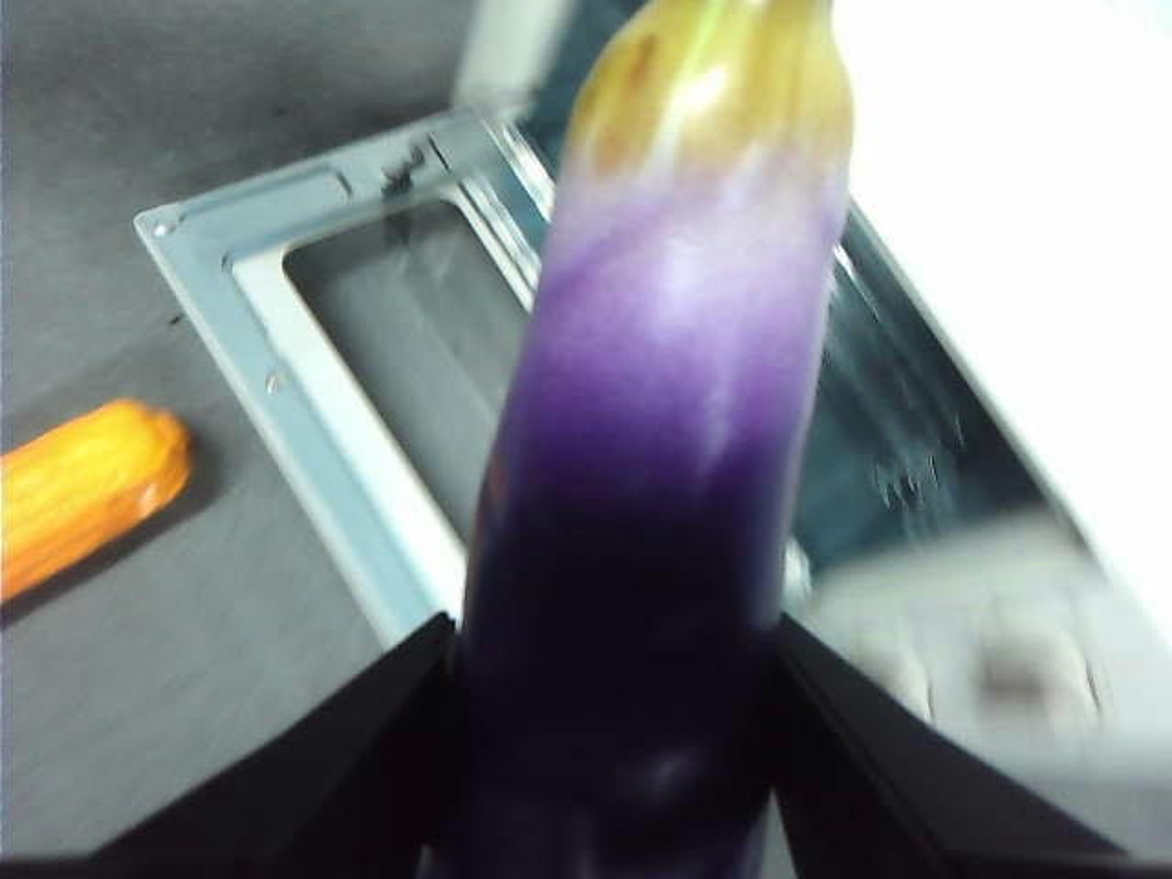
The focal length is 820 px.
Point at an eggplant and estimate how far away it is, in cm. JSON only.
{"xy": [669, 460], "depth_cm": 8.3}
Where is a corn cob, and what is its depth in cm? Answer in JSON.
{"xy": [83, 484], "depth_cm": 29.3}
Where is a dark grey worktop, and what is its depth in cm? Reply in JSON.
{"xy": [185, 716], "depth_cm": 31.8}
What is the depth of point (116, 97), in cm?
38.5
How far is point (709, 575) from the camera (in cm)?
8.5
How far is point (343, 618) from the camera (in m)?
0.350
